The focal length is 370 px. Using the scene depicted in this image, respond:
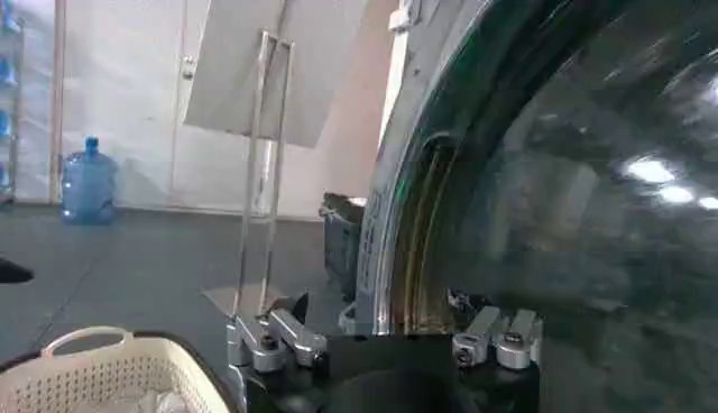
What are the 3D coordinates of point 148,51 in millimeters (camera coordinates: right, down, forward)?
(-1489, -1122, 2527)

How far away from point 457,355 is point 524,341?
0.026 metres

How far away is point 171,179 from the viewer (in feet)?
8.825

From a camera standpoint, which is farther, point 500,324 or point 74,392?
point 74,392

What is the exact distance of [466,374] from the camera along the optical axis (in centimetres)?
12.6

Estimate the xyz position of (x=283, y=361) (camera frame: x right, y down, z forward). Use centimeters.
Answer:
(-2.9, 5.5, 13.3)

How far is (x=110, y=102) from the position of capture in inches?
98.18

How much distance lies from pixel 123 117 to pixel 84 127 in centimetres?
24.8

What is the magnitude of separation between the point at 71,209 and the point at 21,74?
0.956 meters

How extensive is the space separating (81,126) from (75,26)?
638mm

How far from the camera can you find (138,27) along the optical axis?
97.78 inches

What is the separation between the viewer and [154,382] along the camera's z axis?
711 millimetres

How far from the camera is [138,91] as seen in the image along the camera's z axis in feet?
8.345

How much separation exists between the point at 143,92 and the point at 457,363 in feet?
9.921

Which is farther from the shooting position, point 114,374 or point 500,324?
point 114,374

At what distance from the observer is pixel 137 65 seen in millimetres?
2518

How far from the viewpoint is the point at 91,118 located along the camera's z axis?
246.4 cm

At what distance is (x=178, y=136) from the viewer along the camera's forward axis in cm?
266.7

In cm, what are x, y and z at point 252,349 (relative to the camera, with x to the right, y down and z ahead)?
(-4.0, 5.0, 13.3)
